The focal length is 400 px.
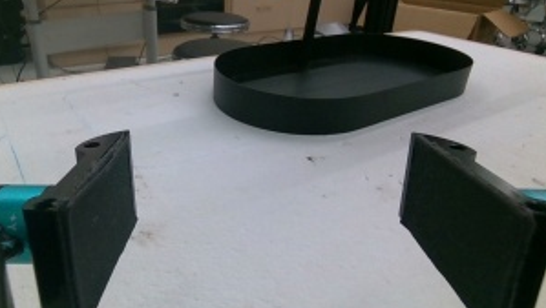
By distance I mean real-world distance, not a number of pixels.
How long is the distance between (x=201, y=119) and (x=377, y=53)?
0.968 ft

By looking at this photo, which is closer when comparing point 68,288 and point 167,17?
point 68,288

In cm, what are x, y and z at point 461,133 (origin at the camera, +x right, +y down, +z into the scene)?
(15.0, -1.7, 33.6)

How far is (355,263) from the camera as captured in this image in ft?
0.633

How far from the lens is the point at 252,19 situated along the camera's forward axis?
117.49 inches

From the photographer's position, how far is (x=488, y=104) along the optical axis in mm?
402

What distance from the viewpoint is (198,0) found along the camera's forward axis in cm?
269.8

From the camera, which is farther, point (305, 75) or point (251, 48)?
point (305, 75)

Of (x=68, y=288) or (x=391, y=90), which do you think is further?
(x=391, y=90)

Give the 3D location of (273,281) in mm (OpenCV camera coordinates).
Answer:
(-1, 56, 178)

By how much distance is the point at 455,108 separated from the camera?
38.5 centimetres

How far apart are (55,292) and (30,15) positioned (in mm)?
1831

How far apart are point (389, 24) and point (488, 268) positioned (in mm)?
1647

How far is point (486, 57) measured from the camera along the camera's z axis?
0.577 metres

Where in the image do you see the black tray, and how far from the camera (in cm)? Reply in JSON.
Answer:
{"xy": [344, 82], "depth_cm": 43.0}

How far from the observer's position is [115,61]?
7.839ft

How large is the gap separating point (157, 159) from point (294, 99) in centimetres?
10.8

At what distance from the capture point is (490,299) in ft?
0.263
